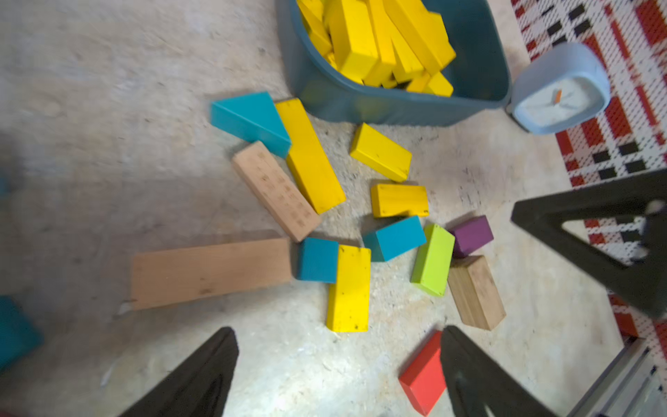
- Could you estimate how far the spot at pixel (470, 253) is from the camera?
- 9.8 inches.
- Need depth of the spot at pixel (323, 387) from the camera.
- 6.9 inches.
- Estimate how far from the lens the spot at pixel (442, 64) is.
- 8.4 inches.
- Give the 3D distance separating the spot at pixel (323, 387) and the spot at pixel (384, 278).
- 3.7 inches.
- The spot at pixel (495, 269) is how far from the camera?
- 11.1 inches.
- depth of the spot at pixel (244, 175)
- 6.7 inches.
